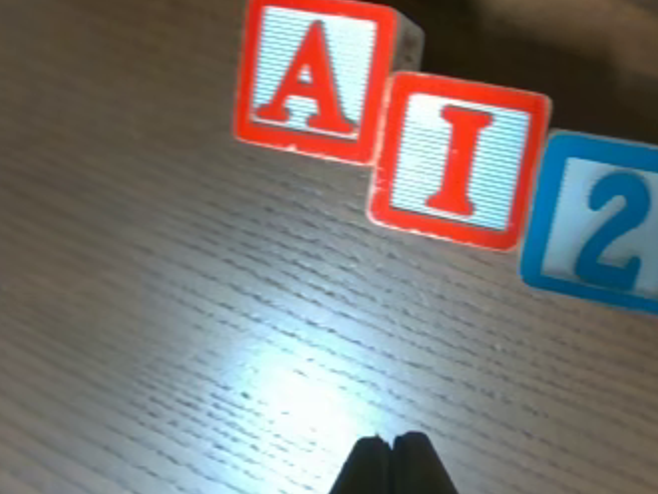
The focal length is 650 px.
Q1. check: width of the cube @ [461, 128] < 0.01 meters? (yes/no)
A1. no

